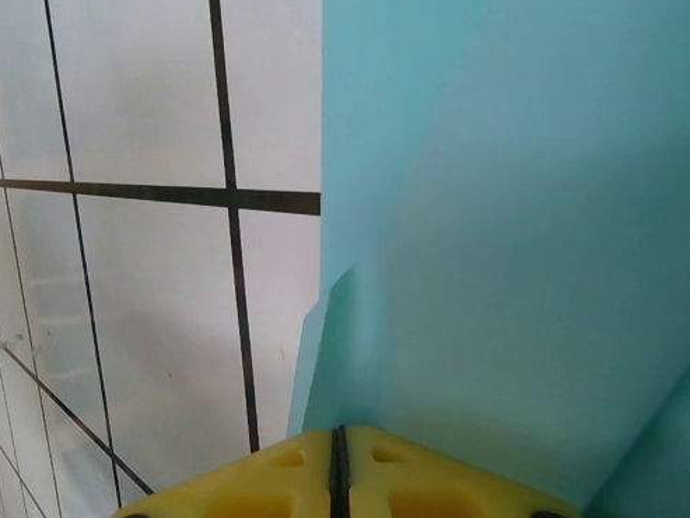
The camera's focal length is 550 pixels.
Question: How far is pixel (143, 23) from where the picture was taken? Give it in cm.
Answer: 12.8

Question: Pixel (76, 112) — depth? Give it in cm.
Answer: 16.9

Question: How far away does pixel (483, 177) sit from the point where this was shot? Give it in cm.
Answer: 6.6

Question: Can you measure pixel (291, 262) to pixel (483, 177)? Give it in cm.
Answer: 4.6

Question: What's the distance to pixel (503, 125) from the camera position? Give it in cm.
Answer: 6.3

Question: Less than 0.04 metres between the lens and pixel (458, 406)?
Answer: no

